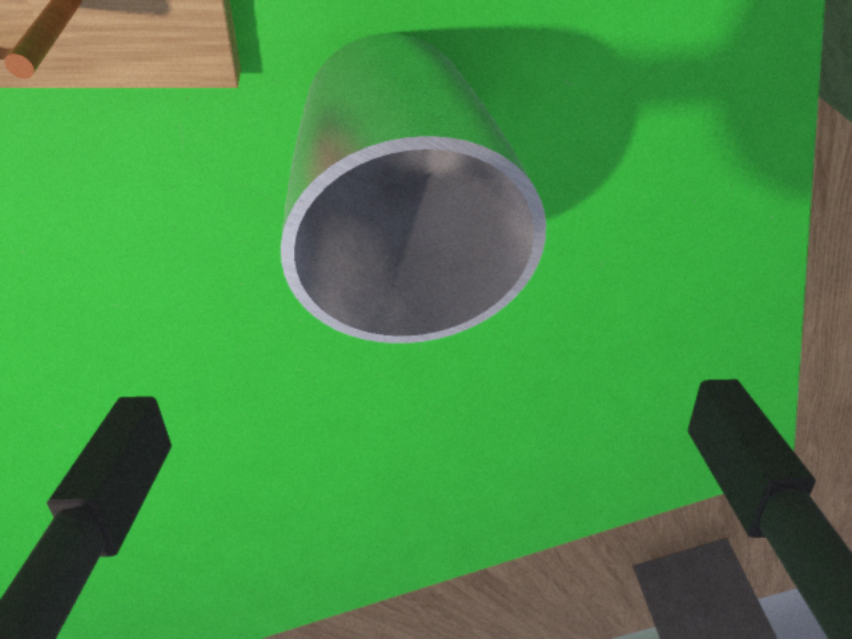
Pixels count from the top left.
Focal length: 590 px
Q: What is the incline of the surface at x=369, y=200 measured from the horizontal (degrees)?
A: 83
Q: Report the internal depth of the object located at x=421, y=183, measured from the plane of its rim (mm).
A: 77
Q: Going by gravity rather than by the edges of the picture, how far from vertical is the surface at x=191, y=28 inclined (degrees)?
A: 90
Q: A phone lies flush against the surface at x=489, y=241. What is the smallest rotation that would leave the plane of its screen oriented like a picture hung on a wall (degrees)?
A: 4
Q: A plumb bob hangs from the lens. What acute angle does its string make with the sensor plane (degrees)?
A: 42
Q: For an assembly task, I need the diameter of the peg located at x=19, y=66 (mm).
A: 6
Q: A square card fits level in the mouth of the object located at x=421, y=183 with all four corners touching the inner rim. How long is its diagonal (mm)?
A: 69
